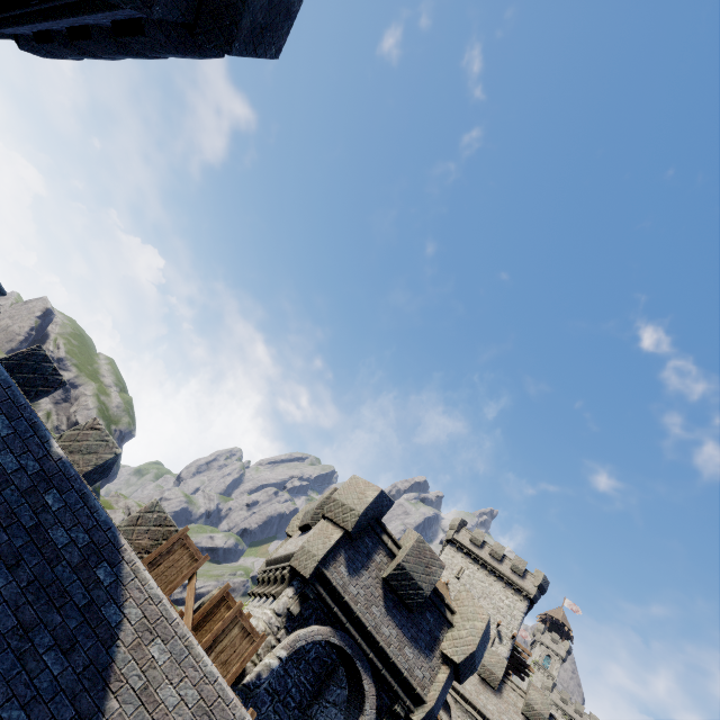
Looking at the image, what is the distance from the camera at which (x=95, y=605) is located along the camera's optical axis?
551 centimetres

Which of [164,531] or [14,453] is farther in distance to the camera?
[164,531]

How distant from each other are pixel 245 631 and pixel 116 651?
476 centimetres

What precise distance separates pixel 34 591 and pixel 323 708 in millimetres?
11123

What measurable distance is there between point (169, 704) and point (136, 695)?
0.49m

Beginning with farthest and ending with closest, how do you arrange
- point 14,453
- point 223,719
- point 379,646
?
point 379,646
point 14,453
point 223,719

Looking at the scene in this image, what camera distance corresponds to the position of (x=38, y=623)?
5180mm

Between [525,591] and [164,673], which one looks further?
[525,591]

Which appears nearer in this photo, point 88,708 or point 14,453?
point 88,708

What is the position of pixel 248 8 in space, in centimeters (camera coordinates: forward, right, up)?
(616, -191, 601)

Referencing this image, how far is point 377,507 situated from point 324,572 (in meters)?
2.62

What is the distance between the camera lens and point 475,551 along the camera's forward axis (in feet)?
140

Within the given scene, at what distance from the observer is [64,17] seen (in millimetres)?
7090

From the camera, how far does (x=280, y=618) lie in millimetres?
10289

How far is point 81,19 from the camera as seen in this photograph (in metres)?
7.63

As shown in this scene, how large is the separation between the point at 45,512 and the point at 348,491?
8.51 metres

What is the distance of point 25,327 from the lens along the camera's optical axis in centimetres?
7212

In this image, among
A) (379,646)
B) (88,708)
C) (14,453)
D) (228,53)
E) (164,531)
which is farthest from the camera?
(379,646)

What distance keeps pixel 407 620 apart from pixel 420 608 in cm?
58

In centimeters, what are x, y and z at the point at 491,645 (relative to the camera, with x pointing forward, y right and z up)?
(3588, 1306, -2842)

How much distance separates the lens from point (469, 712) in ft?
75.7

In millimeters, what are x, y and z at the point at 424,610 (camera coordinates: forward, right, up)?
(11578, 2080, -8050)

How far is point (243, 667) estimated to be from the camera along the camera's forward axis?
883cm
